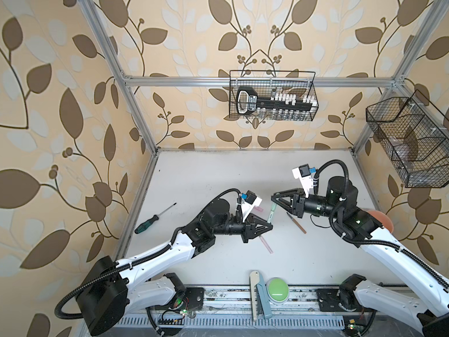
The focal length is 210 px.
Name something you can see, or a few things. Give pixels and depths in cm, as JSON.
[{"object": "green handled screwdriver", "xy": [149, 223], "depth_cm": 92.0}, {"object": "green push button", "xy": [278, 289], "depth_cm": 75.0}, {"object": "grey bracket tool", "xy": [257, 285], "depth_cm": 75.1}]
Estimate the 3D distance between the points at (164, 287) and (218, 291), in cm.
24.1
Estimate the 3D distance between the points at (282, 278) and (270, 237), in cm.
16.2
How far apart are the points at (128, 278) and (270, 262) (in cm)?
56.0
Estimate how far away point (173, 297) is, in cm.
63.5
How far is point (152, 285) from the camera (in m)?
0.579
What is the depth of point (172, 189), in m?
1.064
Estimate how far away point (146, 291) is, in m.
0.542
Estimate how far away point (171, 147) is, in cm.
126.3
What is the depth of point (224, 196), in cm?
72.0
